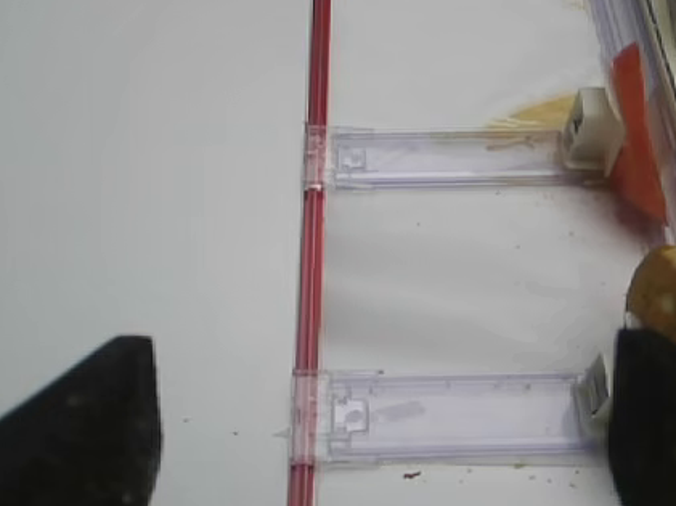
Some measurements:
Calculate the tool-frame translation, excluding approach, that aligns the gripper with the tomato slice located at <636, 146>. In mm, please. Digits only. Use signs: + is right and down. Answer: +117, +36
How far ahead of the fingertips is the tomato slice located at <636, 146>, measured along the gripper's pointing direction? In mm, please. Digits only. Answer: 239
